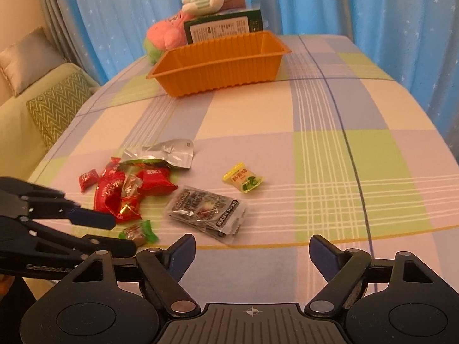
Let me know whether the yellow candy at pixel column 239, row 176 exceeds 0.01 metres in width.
yep

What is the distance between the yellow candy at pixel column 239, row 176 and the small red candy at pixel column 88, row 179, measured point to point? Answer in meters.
0.242 metres

